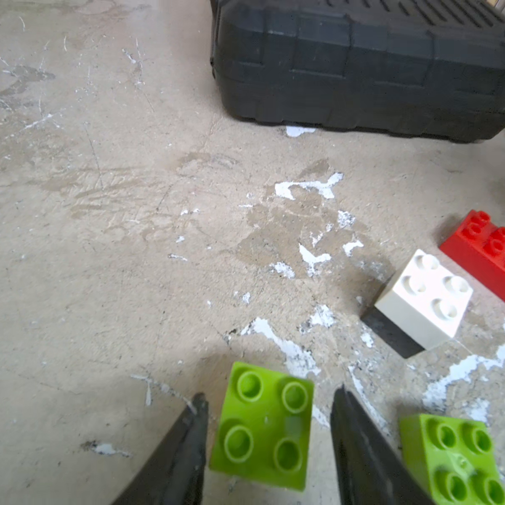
Q1. Teleop here, how wide is the lime green brick seen at (263, 434) so I can set the jaws?
A1. roughly 3.0cm

Q2. Let me check the distance from the lime green brick seen at (263, 434) to the long red plastic brick seen at (502, 261).
A2. 18.3cm or so.

